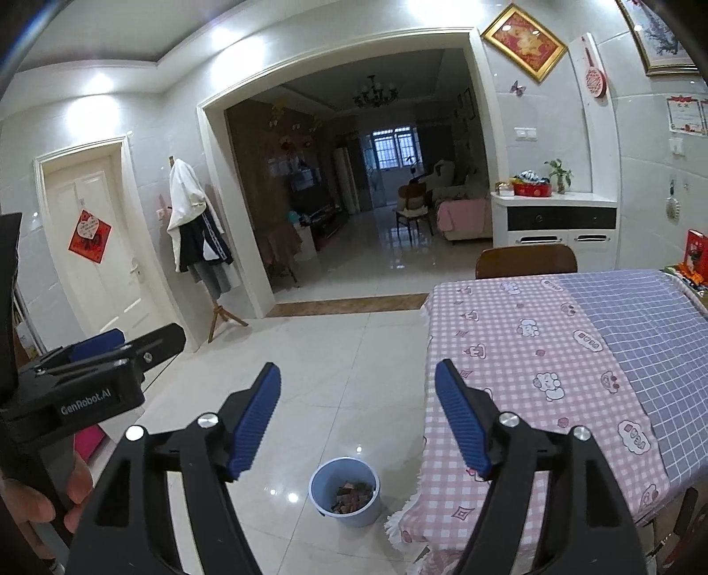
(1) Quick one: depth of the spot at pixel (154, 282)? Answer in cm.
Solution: 190.4 cm.
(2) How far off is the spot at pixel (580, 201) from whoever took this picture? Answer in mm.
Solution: Approximately 1156 mm.
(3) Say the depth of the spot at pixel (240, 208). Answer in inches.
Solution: About 88.7 in from the camera.
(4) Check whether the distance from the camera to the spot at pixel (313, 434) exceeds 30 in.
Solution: yep
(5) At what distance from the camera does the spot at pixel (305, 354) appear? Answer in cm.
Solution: Roughly 190.4 cm.
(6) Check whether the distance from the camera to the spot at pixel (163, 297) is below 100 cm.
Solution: nope
